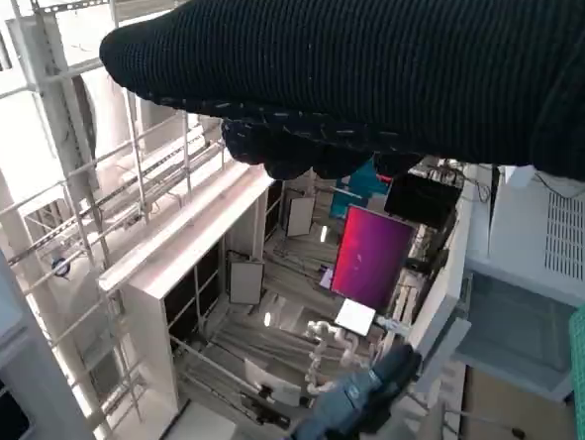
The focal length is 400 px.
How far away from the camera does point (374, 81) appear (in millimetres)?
60

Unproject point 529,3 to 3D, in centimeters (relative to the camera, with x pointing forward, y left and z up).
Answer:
(5.0, -3.0, 2.7)

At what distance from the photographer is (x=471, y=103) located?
0.055 meters

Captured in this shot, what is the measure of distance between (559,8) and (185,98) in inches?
2.38

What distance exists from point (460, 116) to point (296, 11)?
0.030m

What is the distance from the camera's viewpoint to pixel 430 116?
0.194 feet

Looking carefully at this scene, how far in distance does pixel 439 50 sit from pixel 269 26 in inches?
1.06

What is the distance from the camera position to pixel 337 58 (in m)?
0.061

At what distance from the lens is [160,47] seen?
0.073m

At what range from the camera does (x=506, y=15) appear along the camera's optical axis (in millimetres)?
51

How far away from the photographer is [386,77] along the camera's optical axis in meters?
0.059

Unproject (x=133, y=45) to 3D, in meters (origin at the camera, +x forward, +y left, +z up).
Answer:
(0.077, 0.031, 0.034)

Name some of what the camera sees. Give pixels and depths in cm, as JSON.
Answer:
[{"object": "glove", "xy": [368, 68], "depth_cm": 5.9}]

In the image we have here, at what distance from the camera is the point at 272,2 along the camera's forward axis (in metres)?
0.064
